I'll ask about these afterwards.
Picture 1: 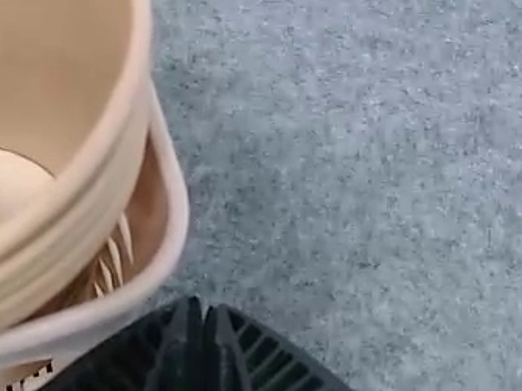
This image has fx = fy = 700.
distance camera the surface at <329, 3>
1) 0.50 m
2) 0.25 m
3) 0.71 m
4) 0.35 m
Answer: 4
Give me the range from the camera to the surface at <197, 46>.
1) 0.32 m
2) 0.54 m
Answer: 1
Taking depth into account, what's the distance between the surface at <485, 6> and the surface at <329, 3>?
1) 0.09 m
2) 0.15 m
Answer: 1
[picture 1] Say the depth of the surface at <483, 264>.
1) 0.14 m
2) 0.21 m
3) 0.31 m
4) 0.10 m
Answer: 3
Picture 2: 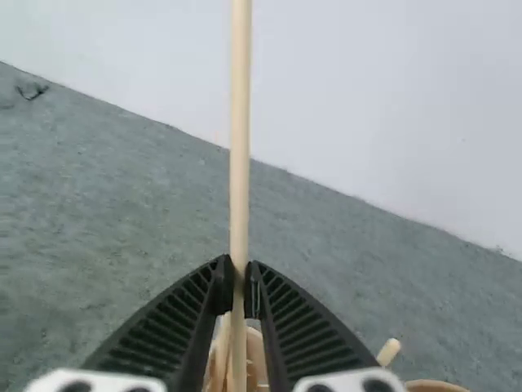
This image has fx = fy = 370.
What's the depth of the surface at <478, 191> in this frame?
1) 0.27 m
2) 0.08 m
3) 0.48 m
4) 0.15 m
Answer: 3
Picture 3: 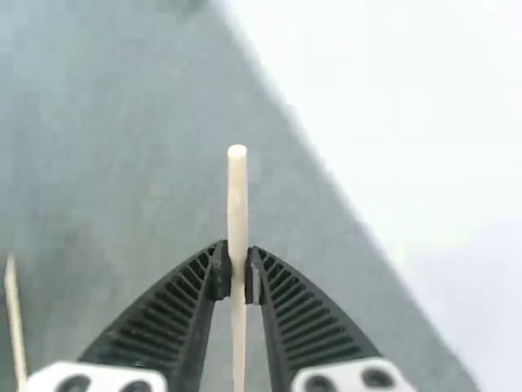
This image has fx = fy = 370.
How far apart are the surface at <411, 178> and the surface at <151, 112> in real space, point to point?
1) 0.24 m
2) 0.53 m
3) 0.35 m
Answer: 3
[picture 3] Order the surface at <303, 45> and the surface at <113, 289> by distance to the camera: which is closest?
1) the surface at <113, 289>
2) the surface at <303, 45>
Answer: 1
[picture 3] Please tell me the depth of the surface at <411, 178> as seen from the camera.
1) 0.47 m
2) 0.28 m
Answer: 1
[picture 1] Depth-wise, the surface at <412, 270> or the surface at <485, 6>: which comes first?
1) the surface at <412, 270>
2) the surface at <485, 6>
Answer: 1
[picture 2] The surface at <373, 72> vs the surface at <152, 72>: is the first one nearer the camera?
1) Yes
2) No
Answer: 1
